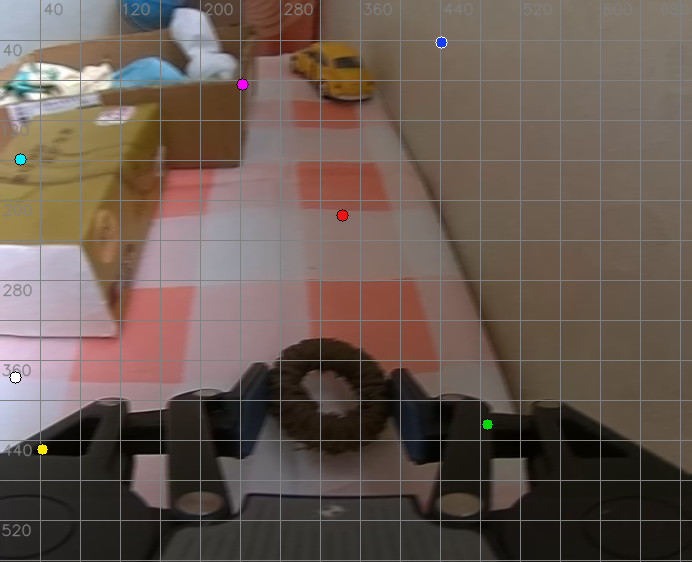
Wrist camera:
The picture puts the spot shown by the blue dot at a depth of 25.2cm.
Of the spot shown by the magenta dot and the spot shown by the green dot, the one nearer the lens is the spot shown by the green dot.
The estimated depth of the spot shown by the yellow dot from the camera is 6.4cm.
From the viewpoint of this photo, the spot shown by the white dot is 16.0cm away.
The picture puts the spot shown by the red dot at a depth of 25.9cm.
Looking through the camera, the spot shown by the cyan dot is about 17.9cm away.
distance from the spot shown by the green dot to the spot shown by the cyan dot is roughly 24.0cm
